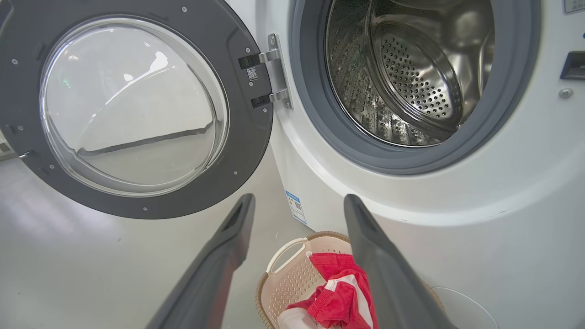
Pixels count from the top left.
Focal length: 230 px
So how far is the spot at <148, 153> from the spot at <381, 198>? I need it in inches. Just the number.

16.1

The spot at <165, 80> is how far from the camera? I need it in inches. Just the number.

13.5

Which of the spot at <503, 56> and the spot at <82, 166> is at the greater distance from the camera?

spot at <82, 166>

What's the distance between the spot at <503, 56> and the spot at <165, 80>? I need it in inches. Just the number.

16.3

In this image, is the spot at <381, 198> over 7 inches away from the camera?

yes

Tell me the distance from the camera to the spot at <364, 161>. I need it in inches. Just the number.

15.3

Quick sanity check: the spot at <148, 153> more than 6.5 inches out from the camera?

yes

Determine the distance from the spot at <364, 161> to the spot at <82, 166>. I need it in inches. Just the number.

18.3

